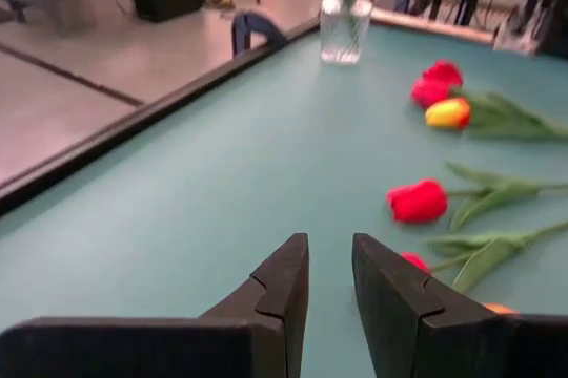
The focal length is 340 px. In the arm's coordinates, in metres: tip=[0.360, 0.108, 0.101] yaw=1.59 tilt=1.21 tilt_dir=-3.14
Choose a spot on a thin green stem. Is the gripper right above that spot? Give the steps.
Thin green stem: at (564, 226)
Going straight down, the gripper lands: below the picture
Error right in the picture ≈ 0.207 m
Error up in the picture ≈ 0.119 m
Picture right, in the arm's axes = (cos(yaw), sin(yaw)) = (cos(1.59), sin(1.59)) = (-0.019, 1.000)
Picture up, in the arm's axes = (-sin(yaw), cos(yaw)) = (-1.000, -0.019)
Move = error right × picture right + error up × picture up = 0.207 × (-0.019, 1.000) + 0.119 × (-1.000, -0.019) = (-0.123, 0.205) m
Goal = tip + move = (0.360, 0.108) + (-0.123, 0.205) = (0.237, 0.313) m
Length of the move = √((-0.123)² + 0.205²) = 0.239 m
Lined up (within 0.02 m)? 0.239 ≥ 0.02, so no
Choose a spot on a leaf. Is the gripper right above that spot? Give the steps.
Leaf: at (512, 192)
Going straight down, the gripper lands: below the picture
Error right in the picture ≈ 0.177 m
Error up in the picture ≈ 0.153 m
Picture right, in the arm's axes = (cos(yaw), sin(yaw)) = (cos(1.59), sin(1.59)) = (-0.019, 1.000)
Picture up, in the arm's axes = (-sin(yaw), cos(yaw)) = (-1.000, -0.019)
Move = error right × picture right + error up × picture up = 0.177 × (-0.019, 1.000) + 0.153 × (-1.000, -0.019) = (-0.156, 0.174) m
Goal = tip + move = (0.360, 0.108) + (-0.156, 0.174) = (0.204, 0.282) m
Length of the move = √((-0.156)² + 0.174²) = 0.234 m
Lined up (within 0.02 m)? 0.234 ≥ 0.02, so no
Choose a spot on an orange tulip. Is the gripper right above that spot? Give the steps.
Orange tulip: at (449, 113)
Going straight down, the gripper lands: below the picture
Error right in the picture ≈ 0.150 m
Error up in the picture ≈ 0.259 m
Picture right, in the arm's axes = (cos(yaw), sin(yaw)) = (cos(1.59), sin(1.59)) = (-0.019, 1.000)
Picture up, in the arm's axes = (-sin(yaw), cos(yaw)) = (-1.000, -0.019)
Move = error right × picture right + error up × picture up = 0.150 × (-0.019, 1.000) + 0.259 × (-1.000, -0.019) = (-0.262, 0.145) m
Goal = tip + move = (0.360, 0.108) + (-0.262, 0.145) = (0.098, 0.253) m
Length of the move = √((-0.262)² + 0.145²) = 0.299 m
Lined up (within 0.02 m)? 0.299 ≥ 0.02, so no
